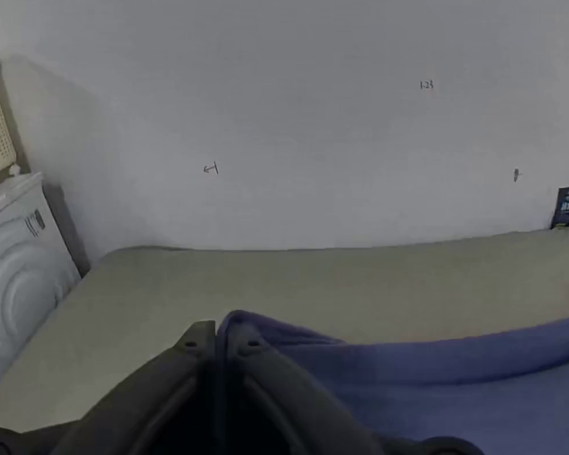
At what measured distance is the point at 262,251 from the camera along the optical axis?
1.027m

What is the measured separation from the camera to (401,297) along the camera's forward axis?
2.610 feet

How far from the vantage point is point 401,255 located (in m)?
0.943

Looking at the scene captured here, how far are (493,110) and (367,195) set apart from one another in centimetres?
46.6

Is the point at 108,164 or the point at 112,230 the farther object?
the point at 112,230

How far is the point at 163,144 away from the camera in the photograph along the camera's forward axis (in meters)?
0.923

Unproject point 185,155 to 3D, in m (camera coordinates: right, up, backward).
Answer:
(-0.298, 0.217, -0.937)

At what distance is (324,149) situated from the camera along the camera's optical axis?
2.950 feet

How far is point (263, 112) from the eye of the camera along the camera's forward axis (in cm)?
85.6

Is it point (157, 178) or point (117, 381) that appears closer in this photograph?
point (117, 381)

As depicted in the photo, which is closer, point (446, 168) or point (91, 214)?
point (446, 168)

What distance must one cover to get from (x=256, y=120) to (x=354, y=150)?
0.950 ft

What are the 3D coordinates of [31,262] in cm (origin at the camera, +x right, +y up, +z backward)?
(-80.5, -13.9, -83.7)

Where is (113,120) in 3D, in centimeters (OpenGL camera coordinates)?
(-53.4, 33.5, -88.9)

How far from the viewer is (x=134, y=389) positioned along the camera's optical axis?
70 mm

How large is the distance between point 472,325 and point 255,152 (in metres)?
0.731

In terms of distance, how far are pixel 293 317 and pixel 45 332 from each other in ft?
2.234

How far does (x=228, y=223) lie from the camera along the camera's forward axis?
1.049 meters

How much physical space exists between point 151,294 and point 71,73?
0.755 m

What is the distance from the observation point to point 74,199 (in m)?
1.060

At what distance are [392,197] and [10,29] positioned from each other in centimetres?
142.5
